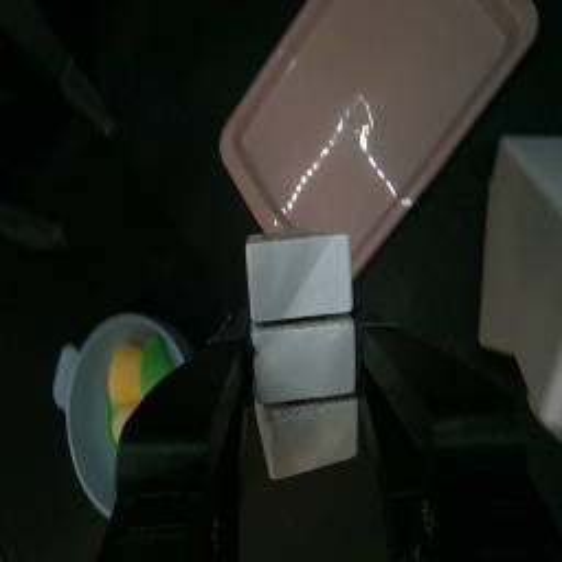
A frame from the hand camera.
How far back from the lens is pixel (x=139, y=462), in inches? Estimated at 2.2 inches.
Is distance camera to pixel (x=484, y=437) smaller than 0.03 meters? no
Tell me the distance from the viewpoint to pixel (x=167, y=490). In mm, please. It's about 57 millimeters away.
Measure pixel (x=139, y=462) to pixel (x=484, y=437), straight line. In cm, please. Roughly 5.7 centimeters.
